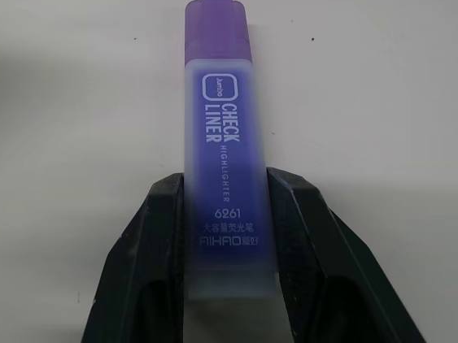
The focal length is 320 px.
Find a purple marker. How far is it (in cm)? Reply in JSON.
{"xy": [231, 249], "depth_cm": 8.0}
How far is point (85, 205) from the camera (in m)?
0.105
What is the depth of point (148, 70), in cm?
13.6
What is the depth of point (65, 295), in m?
0.093
